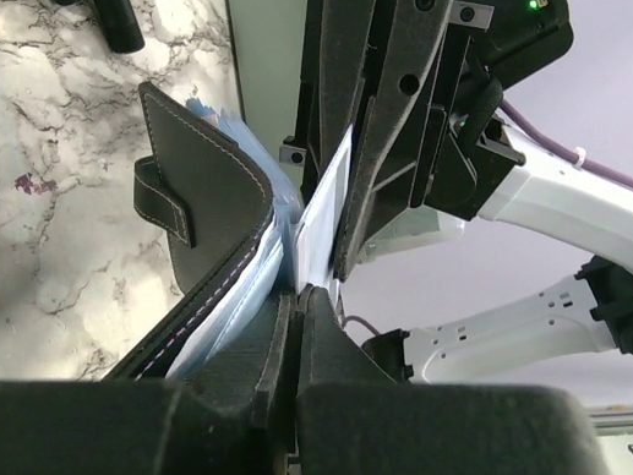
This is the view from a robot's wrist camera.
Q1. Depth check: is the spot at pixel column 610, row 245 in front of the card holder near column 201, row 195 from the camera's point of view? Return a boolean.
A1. False

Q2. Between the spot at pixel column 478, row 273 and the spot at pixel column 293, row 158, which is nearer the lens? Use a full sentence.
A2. Comparing how far the spot at pixel column 293, row 158 and the spot at pixel column 478, row 273 are from the camera, the nearer is the spot at pixel column 293, row 158.

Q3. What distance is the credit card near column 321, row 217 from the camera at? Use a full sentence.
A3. The credit card near column 321, row 217 lies at roughly 146 millimetres from the camera.

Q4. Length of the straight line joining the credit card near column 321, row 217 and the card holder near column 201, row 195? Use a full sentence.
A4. The distance of the credit card near column 321, row 217 from the card holder near column 201, row 195 is about 40 millimetres.

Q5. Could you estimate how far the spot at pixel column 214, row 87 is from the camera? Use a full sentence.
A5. The camera depth at the spot at pixel column 214, row 87 is 458 millimetres.

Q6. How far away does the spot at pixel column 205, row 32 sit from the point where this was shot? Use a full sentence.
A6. Along the camera's viewing axis, the spot at pixel column 205, row 32 is 453 millimetres out.

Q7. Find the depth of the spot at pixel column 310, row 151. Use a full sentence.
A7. From the viewpoint of this photo, the spot at pixel column 310, row 151 is 232 millimetres away.

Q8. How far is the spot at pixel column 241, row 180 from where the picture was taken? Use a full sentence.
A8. The distance from the camera to the spot at pixel column 241, row 180 is 138 millimetres.

